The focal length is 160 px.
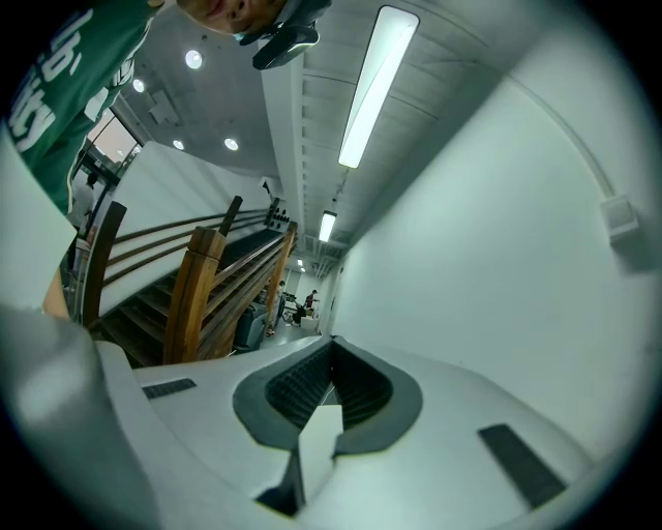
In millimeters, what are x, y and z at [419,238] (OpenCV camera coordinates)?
(551, -151, 903)

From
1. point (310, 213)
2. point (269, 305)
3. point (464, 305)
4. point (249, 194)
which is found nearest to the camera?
point (464, 305)

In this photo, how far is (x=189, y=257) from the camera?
74.1 cm

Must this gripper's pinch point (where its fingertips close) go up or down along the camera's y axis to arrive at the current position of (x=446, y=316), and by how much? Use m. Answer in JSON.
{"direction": "down", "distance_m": 0.173}

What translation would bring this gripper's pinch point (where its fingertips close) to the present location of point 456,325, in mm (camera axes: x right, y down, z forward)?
(486, 191, 374)

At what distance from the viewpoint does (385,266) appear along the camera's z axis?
132.9 centimetres

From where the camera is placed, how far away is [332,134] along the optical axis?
1.246 metres

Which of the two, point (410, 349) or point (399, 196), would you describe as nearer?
point (410, 349)

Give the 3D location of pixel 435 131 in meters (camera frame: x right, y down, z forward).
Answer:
(0.779, -0.983, 0.831)

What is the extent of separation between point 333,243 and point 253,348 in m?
2.607

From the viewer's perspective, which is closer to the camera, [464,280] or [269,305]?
[464,280]

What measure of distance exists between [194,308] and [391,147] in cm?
201.6

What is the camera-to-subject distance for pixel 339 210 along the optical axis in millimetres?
2566

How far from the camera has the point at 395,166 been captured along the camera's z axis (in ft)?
4.687

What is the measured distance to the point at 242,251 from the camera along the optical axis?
3.210 meters

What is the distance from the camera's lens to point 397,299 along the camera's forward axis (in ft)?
3.235

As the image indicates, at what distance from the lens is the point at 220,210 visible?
2.492m

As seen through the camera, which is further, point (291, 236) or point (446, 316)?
point (291, 236)

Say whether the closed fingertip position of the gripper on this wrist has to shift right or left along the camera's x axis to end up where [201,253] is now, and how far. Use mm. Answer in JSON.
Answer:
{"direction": "left", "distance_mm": 764}

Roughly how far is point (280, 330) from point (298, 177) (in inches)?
122.15

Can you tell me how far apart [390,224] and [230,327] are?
2.046m

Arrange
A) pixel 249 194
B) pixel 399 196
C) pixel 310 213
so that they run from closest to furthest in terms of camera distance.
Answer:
1. pixel 399 196
2. pixel 310 213
3. pixel 249 194

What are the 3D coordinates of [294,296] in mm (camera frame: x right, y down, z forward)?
(-1023, 916, 4034)

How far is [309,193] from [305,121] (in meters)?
1.142

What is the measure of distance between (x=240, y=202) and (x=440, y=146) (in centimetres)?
343.4

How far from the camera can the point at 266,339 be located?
101.28 inches

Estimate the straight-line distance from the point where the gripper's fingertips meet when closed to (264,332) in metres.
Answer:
2.614
